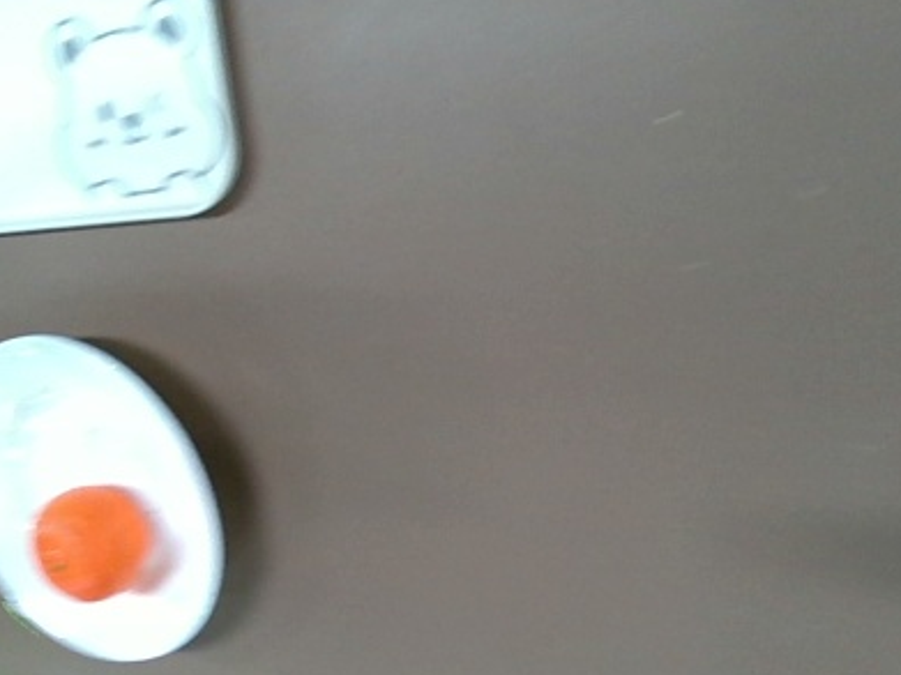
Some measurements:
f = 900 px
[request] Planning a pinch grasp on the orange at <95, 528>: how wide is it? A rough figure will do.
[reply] 7 centimetres or so.
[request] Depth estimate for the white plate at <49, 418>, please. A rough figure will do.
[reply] Roughly 60 centimetres from the viewpoint.
